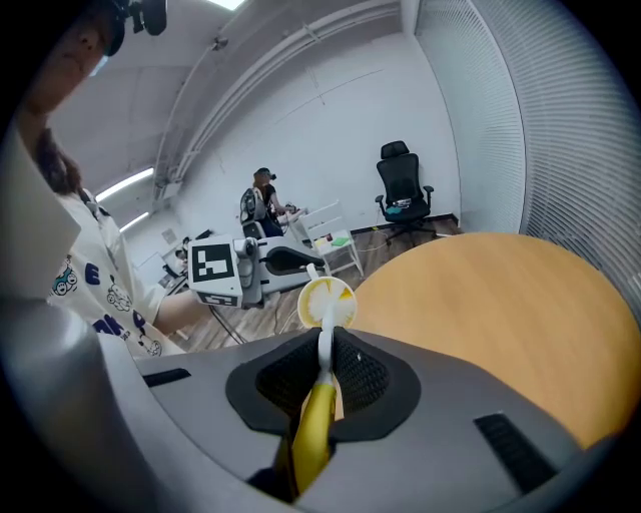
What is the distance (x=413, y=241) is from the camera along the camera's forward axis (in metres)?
1.65

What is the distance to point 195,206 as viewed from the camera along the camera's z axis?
11.964 feet

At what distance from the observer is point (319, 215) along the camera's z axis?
126.2cm

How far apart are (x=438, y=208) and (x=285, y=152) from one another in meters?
2.40

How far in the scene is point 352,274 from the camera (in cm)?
175.3

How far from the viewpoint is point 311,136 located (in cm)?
182.7

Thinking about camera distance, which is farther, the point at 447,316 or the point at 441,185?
the point at 441,185

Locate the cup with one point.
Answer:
(324, 300)

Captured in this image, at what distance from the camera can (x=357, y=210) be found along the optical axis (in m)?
2.26

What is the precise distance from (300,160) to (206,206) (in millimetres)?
3189

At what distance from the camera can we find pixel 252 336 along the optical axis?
1516mm

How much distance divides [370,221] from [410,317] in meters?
2.12

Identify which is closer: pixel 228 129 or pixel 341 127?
pixel 341 127

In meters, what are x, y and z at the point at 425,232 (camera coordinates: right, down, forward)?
(1.301, -0.288, 1.795)

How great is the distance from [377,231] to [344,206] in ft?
2.13

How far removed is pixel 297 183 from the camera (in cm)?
230.6

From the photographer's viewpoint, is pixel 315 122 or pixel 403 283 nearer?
pixel 403 283

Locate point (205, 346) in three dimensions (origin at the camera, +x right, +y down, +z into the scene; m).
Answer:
(-1.748, 1.324, 1.648)
